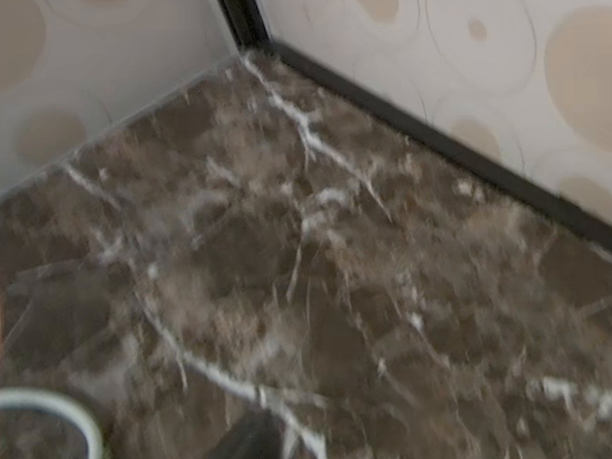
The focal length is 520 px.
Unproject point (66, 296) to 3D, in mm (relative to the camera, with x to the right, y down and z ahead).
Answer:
(-155, 38, 443)

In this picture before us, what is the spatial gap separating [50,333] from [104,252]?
0.060 meters

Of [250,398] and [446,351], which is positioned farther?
[250,398]

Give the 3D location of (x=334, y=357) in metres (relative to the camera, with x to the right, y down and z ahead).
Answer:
(0.022, 0.073, 0.347)

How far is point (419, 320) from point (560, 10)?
20.9 centimetres

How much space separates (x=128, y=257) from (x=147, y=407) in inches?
4.65

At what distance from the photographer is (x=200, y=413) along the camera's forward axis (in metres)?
0.356

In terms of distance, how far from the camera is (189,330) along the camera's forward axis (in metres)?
0.394

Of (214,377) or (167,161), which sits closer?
(214,377)

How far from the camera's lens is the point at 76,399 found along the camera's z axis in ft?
1.278

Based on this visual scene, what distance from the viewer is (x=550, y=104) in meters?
0.340

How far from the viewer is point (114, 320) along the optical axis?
418 millimetres

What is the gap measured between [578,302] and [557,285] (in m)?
0.017

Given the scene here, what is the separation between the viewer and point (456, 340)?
1.071 feet

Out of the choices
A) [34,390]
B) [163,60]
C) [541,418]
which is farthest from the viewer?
[163,60]

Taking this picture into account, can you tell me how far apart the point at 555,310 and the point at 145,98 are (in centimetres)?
49.0

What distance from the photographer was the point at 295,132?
0.484 metres

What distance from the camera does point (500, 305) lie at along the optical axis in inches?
12.90

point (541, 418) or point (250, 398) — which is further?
point (250, 398)

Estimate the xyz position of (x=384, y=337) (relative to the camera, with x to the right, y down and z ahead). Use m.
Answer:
(0.052, 0.064, 0.344)

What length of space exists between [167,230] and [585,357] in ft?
1.046

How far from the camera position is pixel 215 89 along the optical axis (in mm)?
553

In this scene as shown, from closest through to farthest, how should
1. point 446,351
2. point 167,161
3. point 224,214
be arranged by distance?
1. point 446,351
2. point 224,214
3. point 167,161
